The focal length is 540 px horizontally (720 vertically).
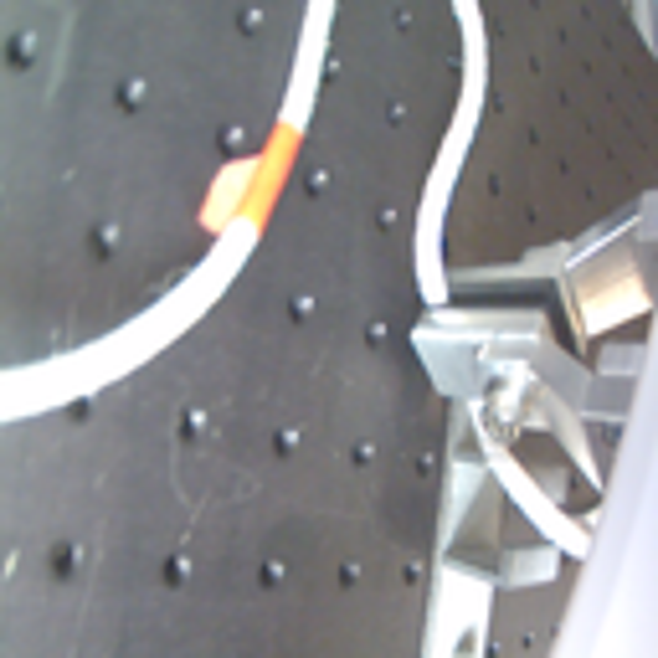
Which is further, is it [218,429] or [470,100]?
[470,100]

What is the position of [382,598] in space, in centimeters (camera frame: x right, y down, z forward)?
(1.7, 5.8, 14.7)

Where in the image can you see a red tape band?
(254,192)

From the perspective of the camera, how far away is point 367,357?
14.4 cm

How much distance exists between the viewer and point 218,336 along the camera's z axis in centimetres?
11.9

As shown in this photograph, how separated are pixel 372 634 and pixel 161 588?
0.07 m

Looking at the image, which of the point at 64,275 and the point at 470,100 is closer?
the point at 64,275

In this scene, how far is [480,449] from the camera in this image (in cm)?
15.6

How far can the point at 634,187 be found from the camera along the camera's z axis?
0.868 feet

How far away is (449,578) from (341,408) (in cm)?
6.0

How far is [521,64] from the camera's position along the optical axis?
19.6 centimetres

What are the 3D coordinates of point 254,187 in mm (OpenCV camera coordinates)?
(-15, -22, 113)

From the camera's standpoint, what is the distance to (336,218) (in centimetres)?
13.9

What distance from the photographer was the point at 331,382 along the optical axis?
13.7cm

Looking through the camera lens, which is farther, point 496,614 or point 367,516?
point 496,614

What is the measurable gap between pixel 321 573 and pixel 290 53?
10.1cm

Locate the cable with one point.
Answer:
(449, 182)

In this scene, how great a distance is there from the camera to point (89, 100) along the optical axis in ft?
0.33

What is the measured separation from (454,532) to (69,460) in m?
0.12
